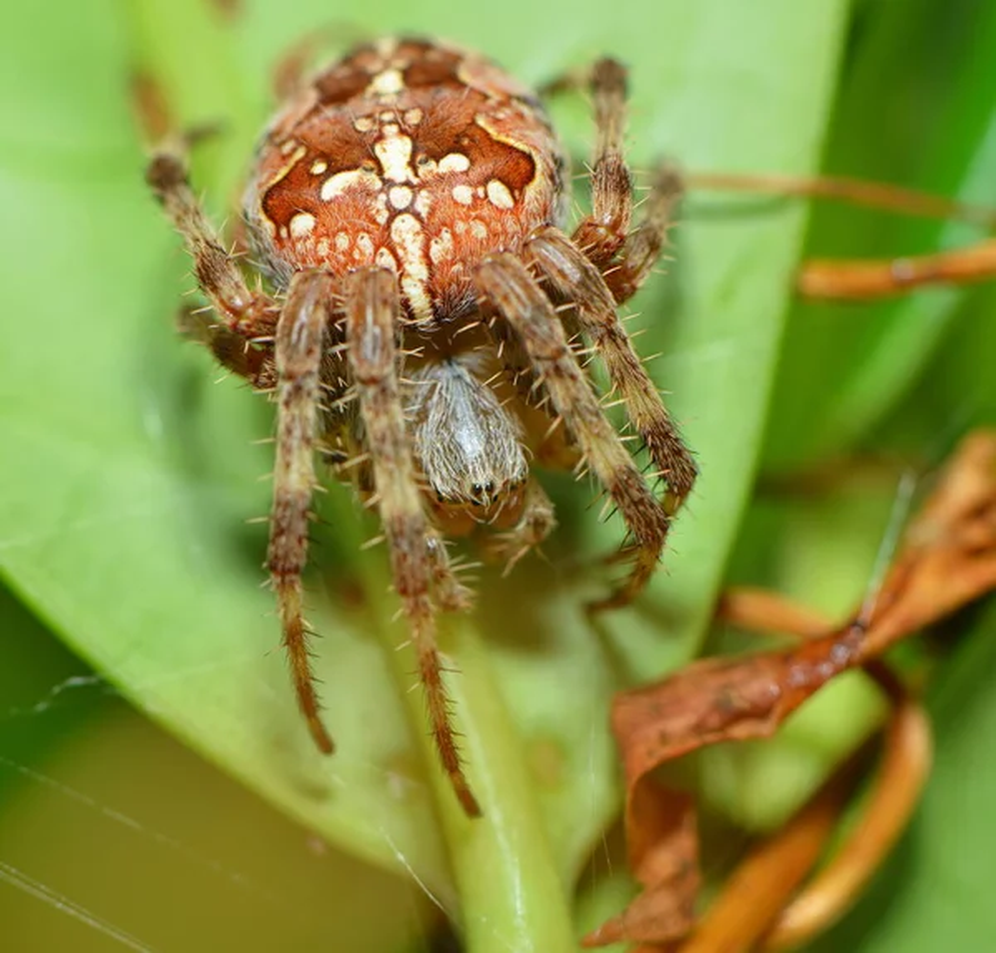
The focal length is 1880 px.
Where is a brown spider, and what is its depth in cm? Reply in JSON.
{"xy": [440, 304], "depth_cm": 6.0}
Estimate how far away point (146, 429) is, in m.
0.065
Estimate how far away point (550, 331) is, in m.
0.058
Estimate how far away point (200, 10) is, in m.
0.070
